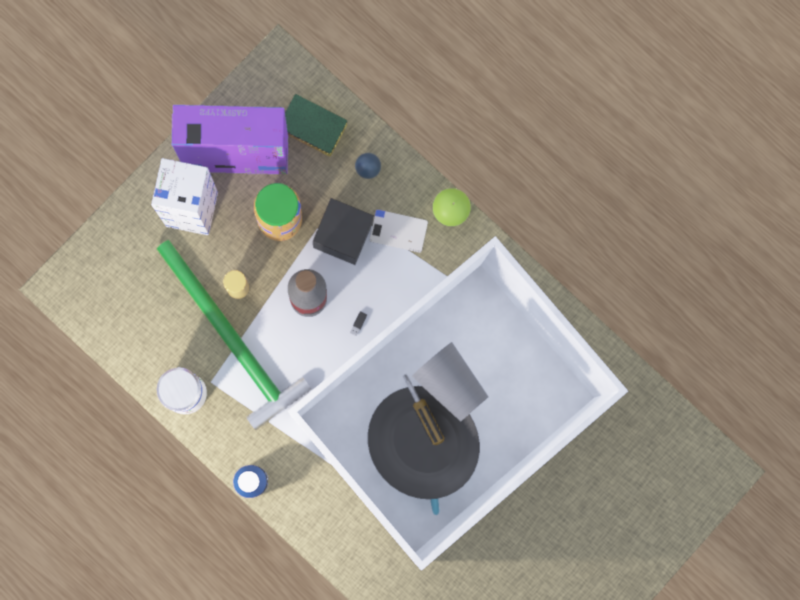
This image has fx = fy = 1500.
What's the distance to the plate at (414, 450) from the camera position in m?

2.32 m

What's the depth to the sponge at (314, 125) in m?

2.44 m

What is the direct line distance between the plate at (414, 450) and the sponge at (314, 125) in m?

0.55 m

